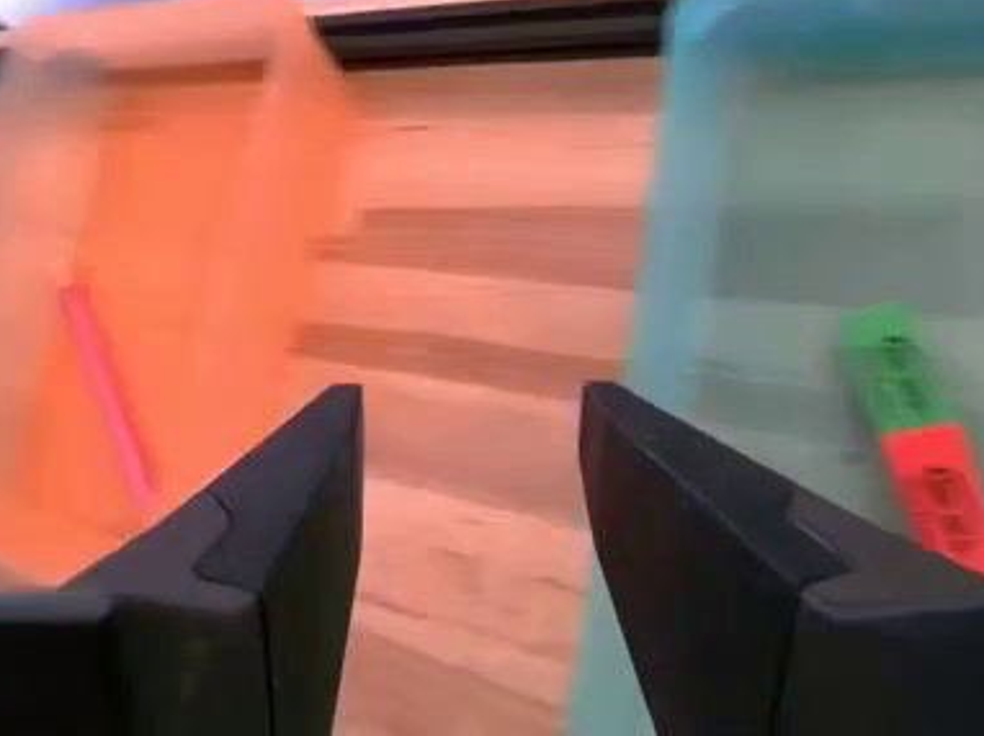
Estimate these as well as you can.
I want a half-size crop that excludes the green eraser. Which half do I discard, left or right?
Right
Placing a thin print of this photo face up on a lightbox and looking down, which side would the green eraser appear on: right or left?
Right
